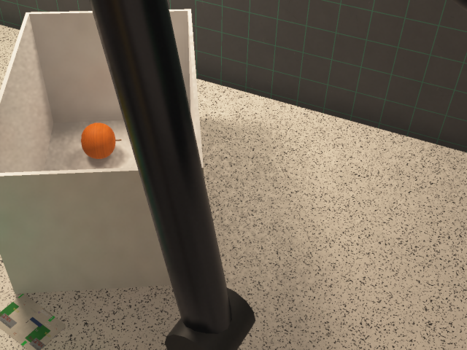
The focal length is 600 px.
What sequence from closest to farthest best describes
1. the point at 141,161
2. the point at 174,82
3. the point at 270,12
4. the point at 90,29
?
the point at 174,82 < the point at 141,161 < the point at 90,29 < the point at 270,12

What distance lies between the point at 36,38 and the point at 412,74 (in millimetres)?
636

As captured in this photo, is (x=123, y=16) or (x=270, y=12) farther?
(x=270, y=12)

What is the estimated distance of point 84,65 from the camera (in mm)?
1021

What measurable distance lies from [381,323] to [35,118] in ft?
1.998

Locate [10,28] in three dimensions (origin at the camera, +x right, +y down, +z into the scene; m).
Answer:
(-0.496, -0.327, 1.342)

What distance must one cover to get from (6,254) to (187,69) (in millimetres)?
447

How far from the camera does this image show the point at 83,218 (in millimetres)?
737

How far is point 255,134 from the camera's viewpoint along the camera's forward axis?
109.2 centimetres

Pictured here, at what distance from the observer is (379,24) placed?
3.337 ft

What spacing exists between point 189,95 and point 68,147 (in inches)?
9.09

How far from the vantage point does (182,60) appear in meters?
1.030

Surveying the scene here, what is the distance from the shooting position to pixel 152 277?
0.828 meters

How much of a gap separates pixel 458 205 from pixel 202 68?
56.7cm

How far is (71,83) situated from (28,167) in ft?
0.670

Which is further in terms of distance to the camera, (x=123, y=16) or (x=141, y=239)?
(x=141, y=239)

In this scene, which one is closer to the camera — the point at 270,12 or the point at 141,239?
the point at 141,239

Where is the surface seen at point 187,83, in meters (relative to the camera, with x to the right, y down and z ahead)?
(-0.080, -0.162, 1.064)

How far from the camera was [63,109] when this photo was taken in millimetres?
1078

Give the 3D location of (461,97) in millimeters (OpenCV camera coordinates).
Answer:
(393, -134, 1040)

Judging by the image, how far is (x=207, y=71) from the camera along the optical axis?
1.232 meters

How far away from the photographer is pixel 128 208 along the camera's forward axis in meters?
0.732

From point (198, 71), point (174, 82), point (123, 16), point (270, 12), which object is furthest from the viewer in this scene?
point (198, 71)
